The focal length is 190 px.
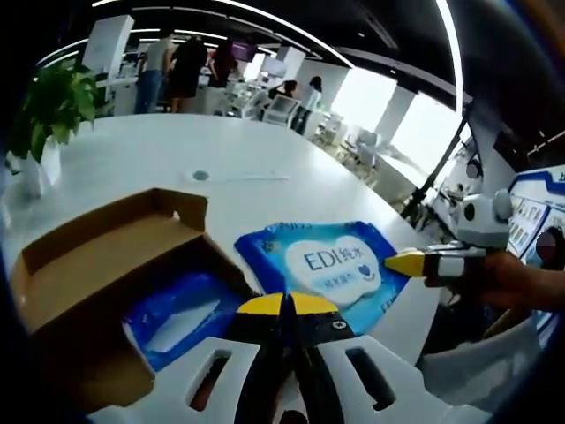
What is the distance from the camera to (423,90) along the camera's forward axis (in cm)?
309.8

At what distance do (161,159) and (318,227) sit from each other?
0.447 meters

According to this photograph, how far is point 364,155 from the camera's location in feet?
11.061

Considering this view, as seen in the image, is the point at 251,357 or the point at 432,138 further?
the point at 432,138

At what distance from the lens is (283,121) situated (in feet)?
9.421

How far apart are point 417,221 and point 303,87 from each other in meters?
3.251

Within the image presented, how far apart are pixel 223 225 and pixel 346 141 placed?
4605 mm

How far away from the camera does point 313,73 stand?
503.6cm

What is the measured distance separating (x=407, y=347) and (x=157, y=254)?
1.399ft

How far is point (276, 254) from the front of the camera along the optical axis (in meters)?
0.141

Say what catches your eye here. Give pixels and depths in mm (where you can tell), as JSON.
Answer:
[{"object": "soft blue wipes pack", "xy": [331, 269], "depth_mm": 152}, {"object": "open brown cardboard shoe box", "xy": [84, 274]}]

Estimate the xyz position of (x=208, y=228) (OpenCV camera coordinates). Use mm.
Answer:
(-139, 30, 306)

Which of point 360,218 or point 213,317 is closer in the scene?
point 213,317

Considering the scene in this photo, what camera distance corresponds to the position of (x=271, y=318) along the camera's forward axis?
0.078 metres

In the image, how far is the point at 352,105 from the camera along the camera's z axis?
4.512m

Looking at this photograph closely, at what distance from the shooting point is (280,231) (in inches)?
6.32

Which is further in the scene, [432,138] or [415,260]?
[432,138]

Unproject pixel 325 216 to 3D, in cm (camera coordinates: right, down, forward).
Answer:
(9.3, 1.4, 47.1)
